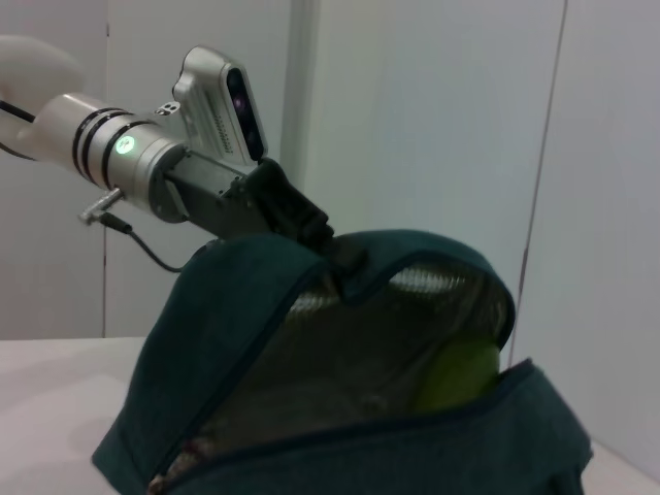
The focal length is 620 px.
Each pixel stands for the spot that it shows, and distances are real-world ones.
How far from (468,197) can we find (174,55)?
33.36 inches

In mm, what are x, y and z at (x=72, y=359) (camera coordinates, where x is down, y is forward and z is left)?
(117, 671, 281)

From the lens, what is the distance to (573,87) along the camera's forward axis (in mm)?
563

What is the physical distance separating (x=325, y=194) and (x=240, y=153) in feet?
2.004

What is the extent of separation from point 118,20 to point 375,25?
0.636m

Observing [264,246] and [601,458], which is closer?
[264,246]

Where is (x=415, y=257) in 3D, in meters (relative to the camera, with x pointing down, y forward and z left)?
(0.004, 0.331, -0.041)

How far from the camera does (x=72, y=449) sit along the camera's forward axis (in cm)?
51.8

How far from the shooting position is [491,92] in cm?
66.6

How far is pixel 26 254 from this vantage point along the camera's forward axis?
1437 millimetres

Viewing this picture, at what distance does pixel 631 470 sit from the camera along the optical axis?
0.523 m

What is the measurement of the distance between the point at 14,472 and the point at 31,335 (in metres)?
1.121

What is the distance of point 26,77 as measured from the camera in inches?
18.63

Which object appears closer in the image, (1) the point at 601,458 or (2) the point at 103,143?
(2) the point at 103,143

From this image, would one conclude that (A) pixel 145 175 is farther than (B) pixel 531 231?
No

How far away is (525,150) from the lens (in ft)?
2.034

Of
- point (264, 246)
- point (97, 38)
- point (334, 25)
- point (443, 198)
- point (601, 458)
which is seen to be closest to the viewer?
point (264, 246)

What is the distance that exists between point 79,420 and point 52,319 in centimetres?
103.6

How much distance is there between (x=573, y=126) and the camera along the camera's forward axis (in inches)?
22.21

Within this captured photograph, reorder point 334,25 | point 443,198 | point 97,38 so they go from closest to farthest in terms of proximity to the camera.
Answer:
1. point 443,198
2. point 334,25
3. point 97,38

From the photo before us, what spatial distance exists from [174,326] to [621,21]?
0.446 metres

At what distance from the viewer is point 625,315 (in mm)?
519

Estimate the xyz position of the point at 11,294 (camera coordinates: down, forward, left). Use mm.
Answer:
(104, 1454, 749)
